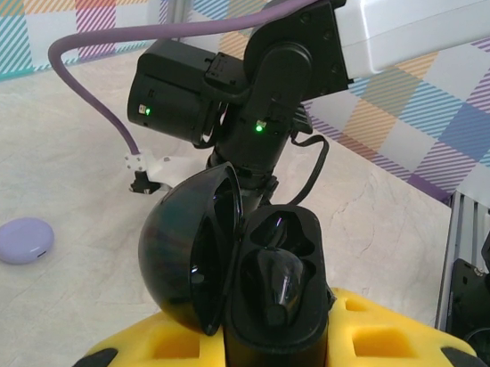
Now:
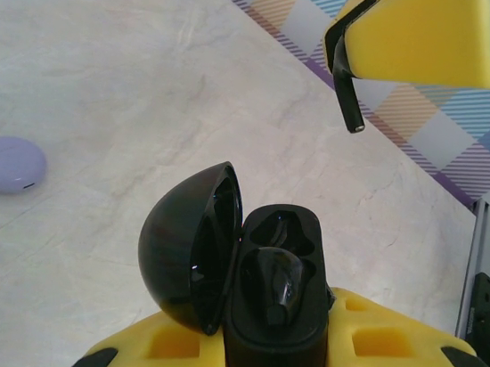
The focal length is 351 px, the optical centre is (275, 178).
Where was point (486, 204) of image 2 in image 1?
[462, 195]
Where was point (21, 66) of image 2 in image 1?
[25, 159]
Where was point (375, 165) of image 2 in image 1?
[345, 180]
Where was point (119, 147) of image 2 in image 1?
[112, 209]
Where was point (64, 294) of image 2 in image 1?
[80, 335]
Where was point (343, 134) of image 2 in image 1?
[313, 159]
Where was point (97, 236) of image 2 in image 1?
[101, 285]
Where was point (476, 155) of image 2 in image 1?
[440, 152]
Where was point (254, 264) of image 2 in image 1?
on the gripper
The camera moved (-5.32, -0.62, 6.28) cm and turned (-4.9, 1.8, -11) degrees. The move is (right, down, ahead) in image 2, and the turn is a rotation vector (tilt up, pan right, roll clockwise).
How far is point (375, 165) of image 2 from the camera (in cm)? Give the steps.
Same point in image 1: (345, 180)
Lens distortion: small
Corrected for the turn = (345, 180) rotated by (4.9, -1.8, 11) degrees = (335, 162)
Disparity in x = 335 − 375 = -40 px
Pixels from centre = 335 − 275 = 60 px
Depth = (focal length × move right − pixels from centre × move ahead) / disparity = (351 × (-5.32) − 60 × 6.28) / (-40) = (-1867.32 − 376.8) / (-40) = -2244.12 / (-40) = 56.1 cm
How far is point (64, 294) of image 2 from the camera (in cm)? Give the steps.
Same point in image 1: (80, 335)
Lens distortion: small
Corrected for the turn = (80, 335) rotated by (4.9, -1.8, 11) degrees = (48, 263)
Disparity in y = 263 − 294 = -31 px
Pixels from centre = 263 − 178 = 85 px
Depth = (focal length × move down − pixels from centre × move ahead) / disparity = (351 × (-0.62) − 85 × 6.28) / (-31) = (-217.62 − 533.8) / (-31) = -751.42 / (-31) = 24.2 cm
